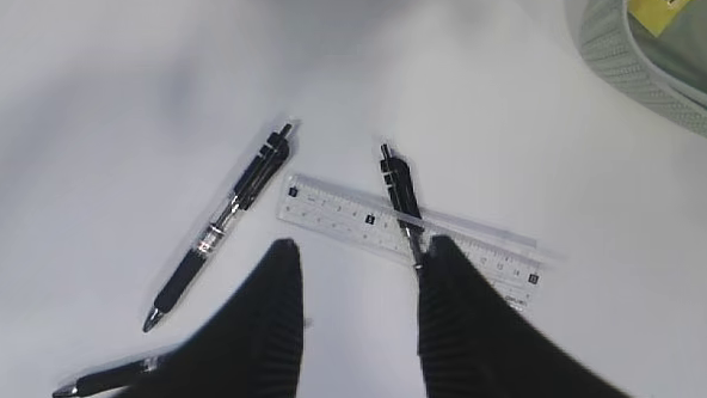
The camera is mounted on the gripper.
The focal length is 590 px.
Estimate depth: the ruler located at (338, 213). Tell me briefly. 35.6 cm from the camera.
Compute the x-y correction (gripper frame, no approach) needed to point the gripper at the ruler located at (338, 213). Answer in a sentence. Go 0.9 cm left and 12.0 cm down.
